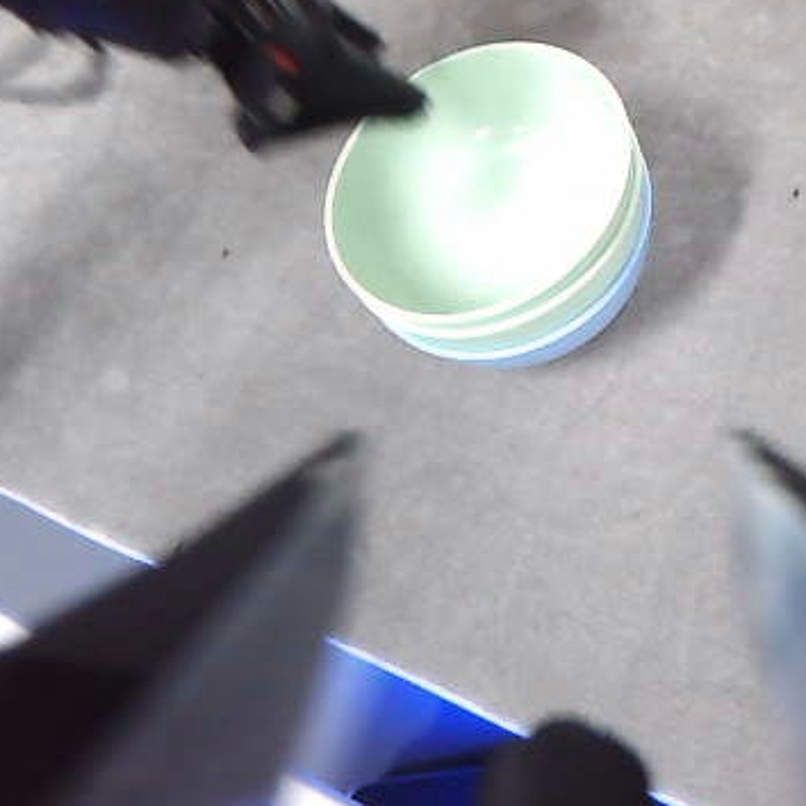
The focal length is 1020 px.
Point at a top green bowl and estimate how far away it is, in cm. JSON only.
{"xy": [463, 210], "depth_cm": 48.0}
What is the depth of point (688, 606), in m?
0.402
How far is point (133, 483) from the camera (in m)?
0.502
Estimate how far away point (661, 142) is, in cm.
50.3
